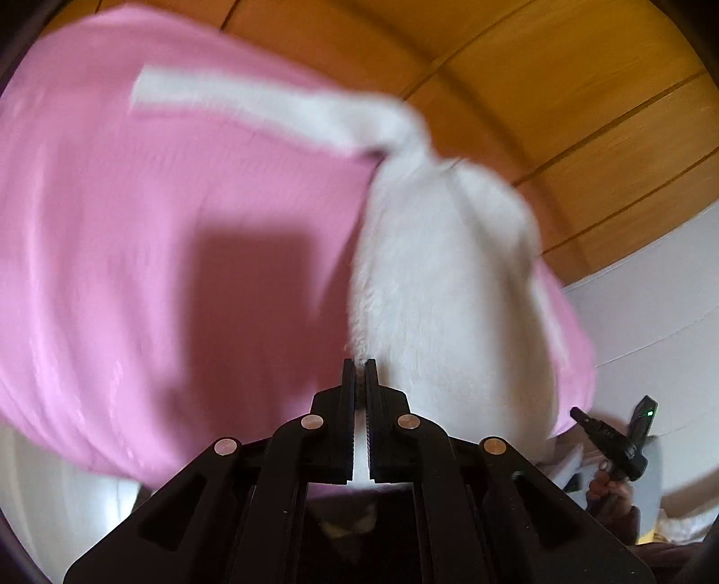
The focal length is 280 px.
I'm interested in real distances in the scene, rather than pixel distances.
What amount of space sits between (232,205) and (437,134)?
20.59 inches

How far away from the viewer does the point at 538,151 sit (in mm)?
518

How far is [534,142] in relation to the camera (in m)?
0.497

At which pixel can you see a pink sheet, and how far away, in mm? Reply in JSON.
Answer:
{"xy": [157, 224], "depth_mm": 123}

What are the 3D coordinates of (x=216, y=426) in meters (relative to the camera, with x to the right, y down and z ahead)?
(-0.074, 0.065, 0.121)

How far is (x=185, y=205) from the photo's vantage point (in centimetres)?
13.8

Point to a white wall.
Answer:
[665, 305]

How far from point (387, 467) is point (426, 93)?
0.591 metres

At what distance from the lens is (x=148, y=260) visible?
11.5 cm

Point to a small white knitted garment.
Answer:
(450, 278)

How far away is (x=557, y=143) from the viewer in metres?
0.482

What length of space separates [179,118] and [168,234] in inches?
4.54

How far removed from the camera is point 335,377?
0.180m

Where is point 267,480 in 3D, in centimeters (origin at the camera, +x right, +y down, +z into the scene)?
(-2.2, 4.3, 5.4)

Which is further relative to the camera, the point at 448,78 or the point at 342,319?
the point at 448,78

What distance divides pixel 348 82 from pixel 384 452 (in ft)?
1.836

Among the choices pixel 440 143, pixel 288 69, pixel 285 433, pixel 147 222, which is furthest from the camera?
pixel 440 143

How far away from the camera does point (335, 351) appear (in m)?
0.186

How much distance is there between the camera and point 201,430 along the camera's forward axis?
116 millimetres

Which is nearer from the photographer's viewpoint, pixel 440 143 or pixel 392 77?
pixel 392 77
